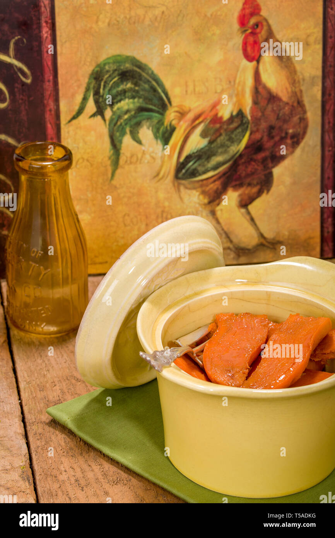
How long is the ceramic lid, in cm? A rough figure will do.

around 13 cm

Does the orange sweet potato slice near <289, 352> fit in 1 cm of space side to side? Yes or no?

no

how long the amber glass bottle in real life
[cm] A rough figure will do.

Roughly 15 cm.

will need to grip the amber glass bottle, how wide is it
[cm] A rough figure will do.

My estimate is 6 cm.

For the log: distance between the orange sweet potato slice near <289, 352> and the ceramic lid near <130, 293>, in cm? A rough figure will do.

Straight line: 11 cm.

